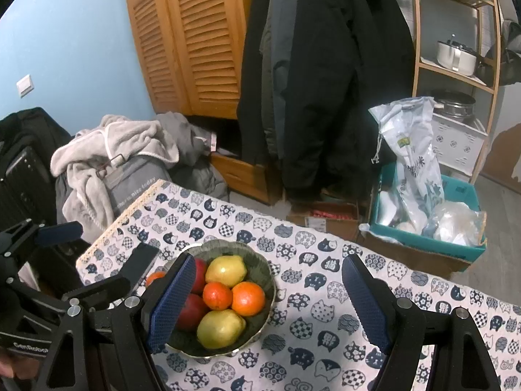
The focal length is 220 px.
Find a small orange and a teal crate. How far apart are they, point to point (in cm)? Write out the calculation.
Small orange: pixel (247, 294), depth ≈ 34.4 cm
Teal crate: pixel (456, 191), depth ≈ 54.7 cm
Offset across the image ≈ 68.2 cm
Depth offset = 54.7 - 34.4 = 20.3 cm
Distance = √(offset across the image² + depth offset²) = √(68.2² + 20.3²) = 71.2 cm
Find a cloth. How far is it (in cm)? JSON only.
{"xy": [352, 52], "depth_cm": 43.7}
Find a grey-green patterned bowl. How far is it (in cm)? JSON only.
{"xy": [185, 341], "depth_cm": 32.6}
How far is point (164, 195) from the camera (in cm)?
62.8
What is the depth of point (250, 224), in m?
0.507
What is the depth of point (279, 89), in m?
0.547
